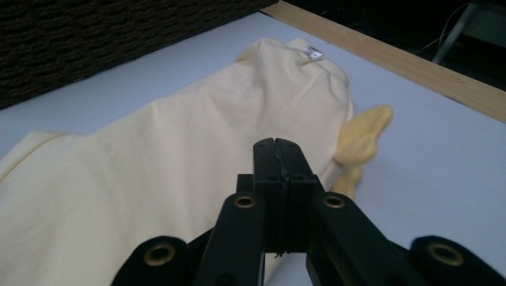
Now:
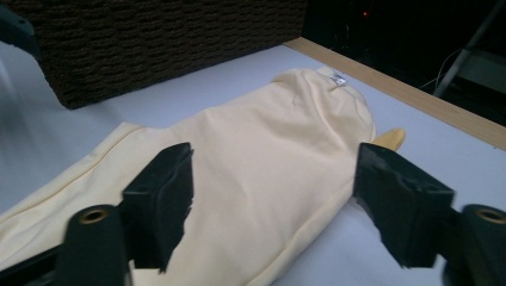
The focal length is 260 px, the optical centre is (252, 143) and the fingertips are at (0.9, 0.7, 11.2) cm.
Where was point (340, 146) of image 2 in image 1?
[306, 132]
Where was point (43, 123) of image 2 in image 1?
out of view
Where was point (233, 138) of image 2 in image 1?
[180, 137]
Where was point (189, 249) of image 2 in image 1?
out of view
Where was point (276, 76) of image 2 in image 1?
[240, 54]
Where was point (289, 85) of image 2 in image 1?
[252, 63]
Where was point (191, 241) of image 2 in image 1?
out of view
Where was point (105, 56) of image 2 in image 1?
[23, 42]
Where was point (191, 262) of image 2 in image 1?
out of view
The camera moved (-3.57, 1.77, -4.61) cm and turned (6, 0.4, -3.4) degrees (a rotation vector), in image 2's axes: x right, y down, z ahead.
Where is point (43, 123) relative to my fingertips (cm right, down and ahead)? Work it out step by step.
In image 1: out of view, so can't triangulate
Depth ≈ 25.9 cm
Right of the camera ≈ -21.0 cm
Down from the camera ≈ -2.0 cm
From the fingertips = (right, down, depth) − fingertips = (-21.0, -2.0, 25.9) − (0.9, 0.7, 11.2) = (-21.9, -2.7, 14.7) cm
Would the fingertips close on that exact spot? no
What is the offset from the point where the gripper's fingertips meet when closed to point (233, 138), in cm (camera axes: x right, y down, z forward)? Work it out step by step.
In image 1: (180, 137)
Lens distortion: small
Without the rotation = (180, 137) rotated by (-6, -0.4, 3.4) degrees = (178, 160)
Shift in x = 178 − 233 = -55 px
Pixels from centre = 178 − 252 = -74 px
Depth = (focal length × move right − pixels from centre × move ahead) / shift = (260 × (-3.57) − (-74) × (-4.61)) / (-55) = (-928.2 − 341.14) / (-55) = -1269.34 / (-55) = 23.1 cm
Right of the camera = (x − centre x) × depth / focal length = (233 − 252) × 23.1 / 260 = -1.7 cm
Down from the camera = (y − centre y) × depth / focal length = (138 − 143) × 23.1 / 260 = -0.4 cm
From the fingertips = (right, down, depth) − fingertips = (-1.7, -0.4, 23.1) − (0.9, 0.7, 11.2) = (-2.6, -1.1, 11.9) cm
Would the fingertips close on that exact spot? no
